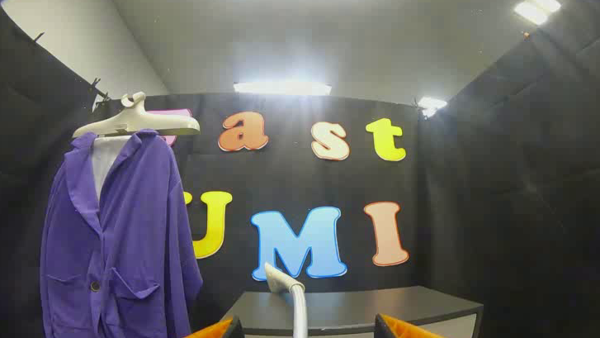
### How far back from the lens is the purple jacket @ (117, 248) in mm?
414 mm

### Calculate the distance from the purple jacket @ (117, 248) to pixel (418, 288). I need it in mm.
764 mm

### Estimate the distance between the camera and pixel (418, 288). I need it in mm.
645 mm

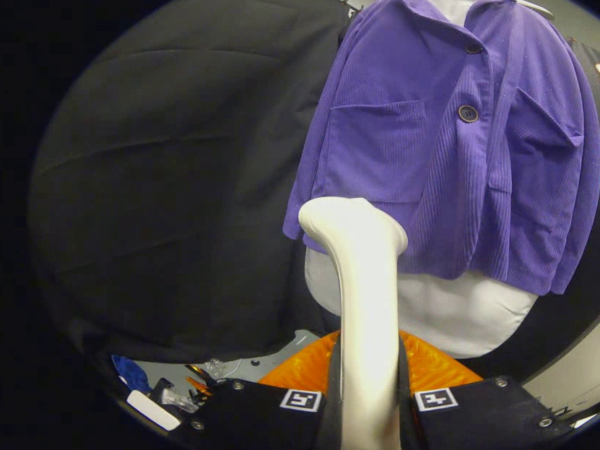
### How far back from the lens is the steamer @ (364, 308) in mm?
106 mm

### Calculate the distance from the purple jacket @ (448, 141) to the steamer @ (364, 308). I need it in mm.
193 mm

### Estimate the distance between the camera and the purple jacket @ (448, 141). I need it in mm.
182 mm

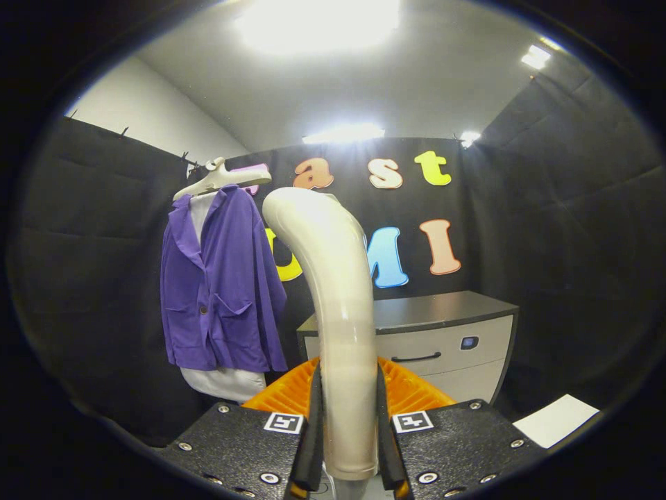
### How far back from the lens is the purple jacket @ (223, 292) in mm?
525 mm

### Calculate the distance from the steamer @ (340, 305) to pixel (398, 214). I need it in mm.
1014 mm

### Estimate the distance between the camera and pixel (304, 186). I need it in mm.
1197 mm

